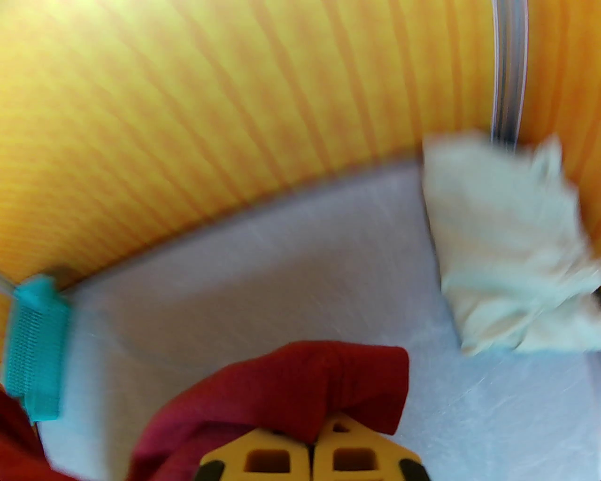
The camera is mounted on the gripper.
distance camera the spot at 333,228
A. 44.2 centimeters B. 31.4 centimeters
A. 44.2 centimeters
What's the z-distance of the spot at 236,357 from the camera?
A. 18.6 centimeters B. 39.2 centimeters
B. 39.2 centimeters
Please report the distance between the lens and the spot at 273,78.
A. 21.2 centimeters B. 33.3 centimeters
B. 33.3 centimeters
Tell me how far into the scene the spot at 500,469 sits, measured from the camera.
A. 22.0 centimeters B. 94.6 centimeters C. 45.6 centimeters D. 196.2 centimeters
A. 22.0 centimeters
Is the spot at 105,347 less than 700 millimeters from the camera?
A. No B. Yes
B. Yes
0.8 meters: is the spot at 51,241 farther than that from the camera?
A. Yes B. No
B. No
